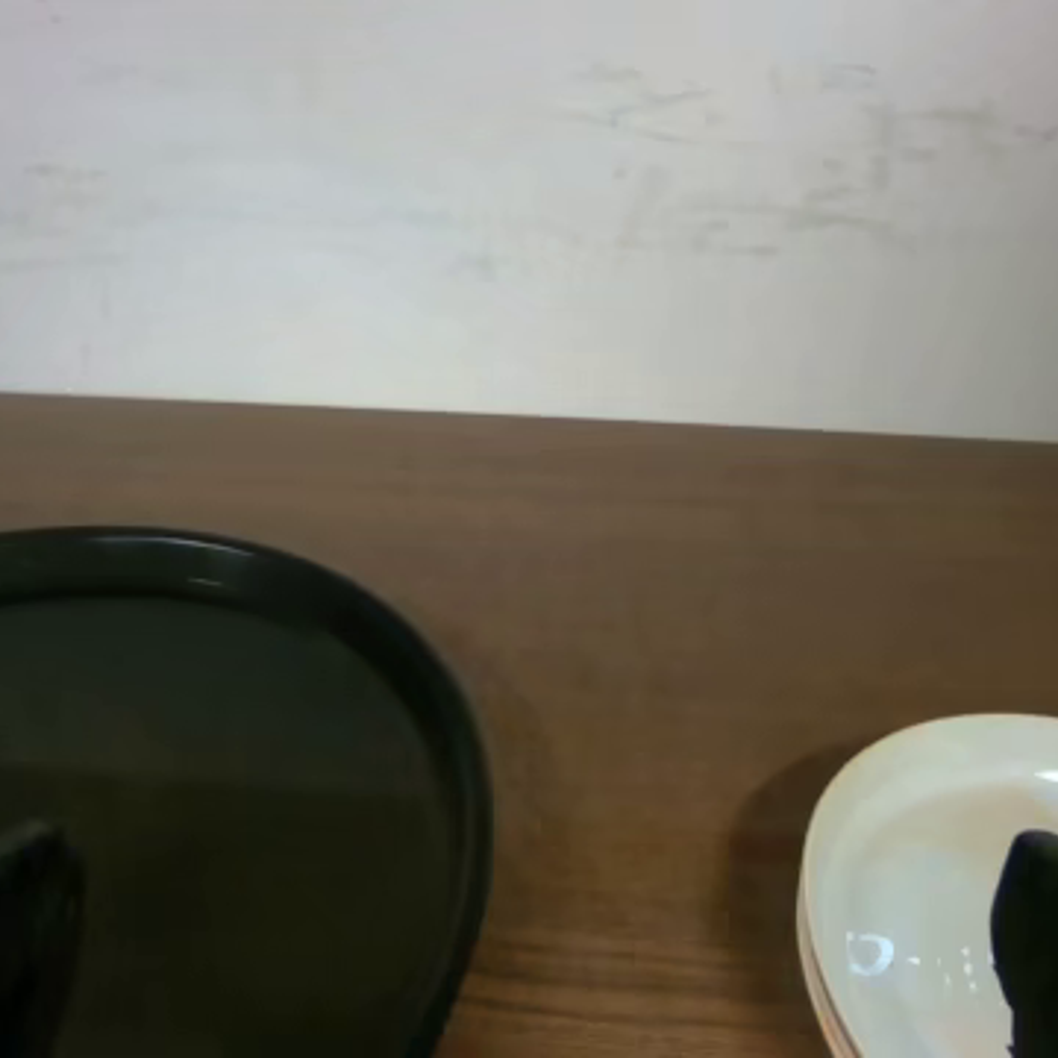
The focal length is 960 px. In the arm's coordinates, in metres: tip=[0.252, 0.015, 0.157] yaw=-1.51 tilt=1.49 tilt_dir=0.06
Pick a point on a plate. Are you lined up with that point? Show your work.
Plate: at (968, 780)
Where the gripper would land if lowered straight down: below the picture
Error right in the picture ~ 0.149 m
Error up in the picture ~ 0.173 m
Picture right, in the arm's axes = (cos(yaw), sin(yaw)) = (cos(-1.51), sin(-1.51)) = (0.061, -0.998)
Picture up, in the arm's axes = (-sin(yaw), cos(yaw)) = (0.998, 0.061)
Move = error right * picture right + error up * picture up = 0.149 * (0.061, -0.998) + 0.173 * (0.998, 0.061) = (0.182, -0.138) m
New position = tip + move = (0.252, 0.015) + (0.182, -0.138) = (0.434, -0.123) m
Length of the move = sqrt(0.182**2 + (-0.138)**2) = 0.228 m
Lined up (within 0.02 m)? 0.228 >= 0.02, so no
